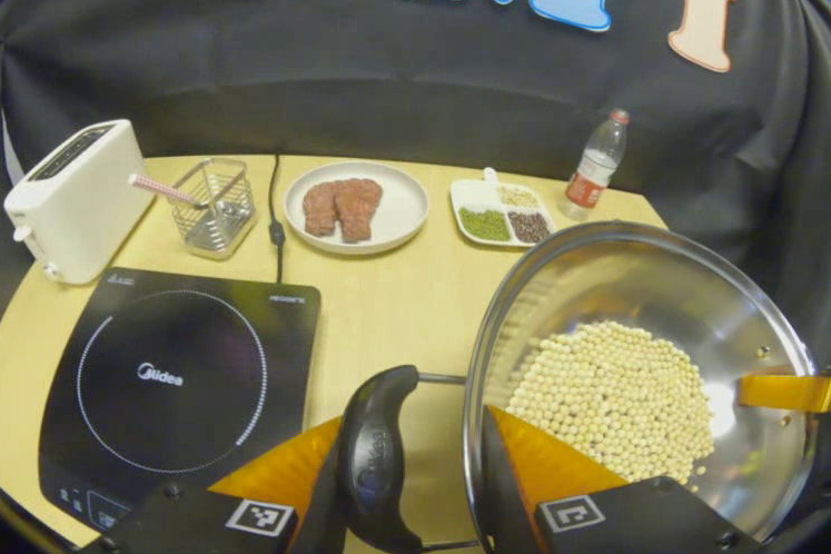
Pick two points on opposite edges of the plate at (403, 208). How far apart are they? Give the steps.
Actual size ≈ 16.6 cm
Edge pixels: (284, 208), (428, 208)
Apparent size = 428 − 284 = 144 px
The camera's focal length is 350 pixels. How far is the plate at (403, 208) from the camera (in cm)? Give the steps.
Distance = focal length × actual size ÷ apparent size = 350 × 16.6 ÷ 144 = 40.3 cm
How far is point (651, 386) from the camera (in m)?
0.194
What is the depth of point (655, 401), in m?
0.186
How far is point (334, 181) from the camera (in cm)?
41.0
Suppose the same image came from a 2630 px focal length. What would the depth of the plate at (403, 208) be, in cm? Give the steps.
Distance = focal length × actual size ÷ apparent size = 2630 × 16.6 ÷ 144 = 303.2 cm
